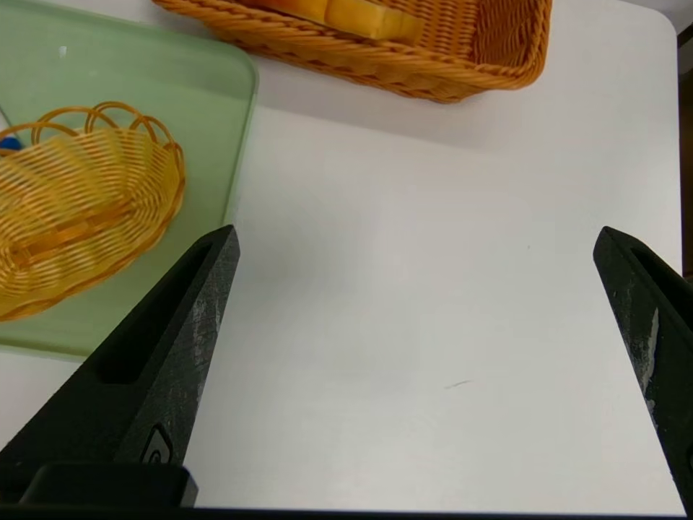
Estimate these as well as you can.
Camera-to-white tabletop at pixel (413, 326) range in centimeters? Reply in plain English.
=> It's roughly 37.1 centimetres from the lens.
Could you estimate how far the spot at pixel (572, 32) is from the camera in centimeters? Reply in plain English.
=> Its depth is about 45.8 centimetres.
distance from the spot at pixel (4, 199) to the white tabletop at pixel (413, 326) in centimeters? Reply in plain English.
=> Around 30.4 centimetres.
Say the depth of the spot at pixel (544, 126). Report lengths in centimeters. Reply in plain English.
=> Around 42.9 centimetres.
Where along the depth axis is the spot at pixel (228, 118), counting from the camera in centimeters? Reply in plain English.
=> 39.4 centimetres or so.
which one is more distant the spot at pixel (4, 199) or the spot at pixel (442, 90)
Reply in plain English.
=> The spot at pixel (442, 90).
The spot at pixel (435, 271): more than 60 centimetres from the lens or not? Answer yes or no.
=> No.
